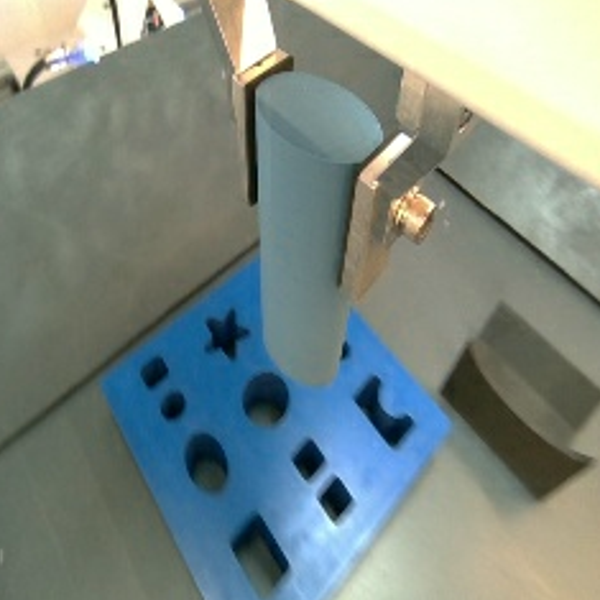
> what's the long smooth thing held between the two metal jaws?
A grey-blue peg with a rounded profile
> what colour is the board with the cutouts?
The board is blue.
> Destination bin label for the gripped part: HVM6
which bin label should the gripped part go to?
HVM6
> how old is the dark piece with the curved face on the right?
Can't tell its age from the photo
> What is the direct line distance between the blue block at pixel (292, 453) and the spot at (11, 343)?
Somewhere around 27.5cm.
